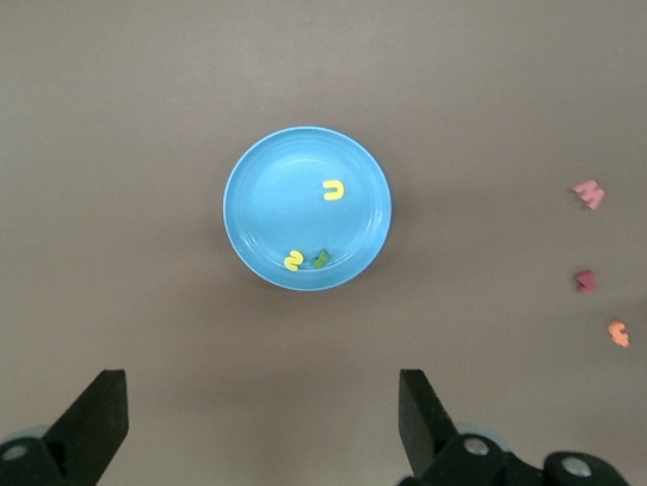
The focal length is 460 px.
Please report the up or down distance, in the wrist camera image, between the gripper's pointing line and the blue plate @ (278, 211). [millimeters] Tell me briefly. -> 18 millimetres up in the wrist view.
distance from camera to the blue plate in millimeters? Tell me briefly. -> 566 millimetres from the camera.
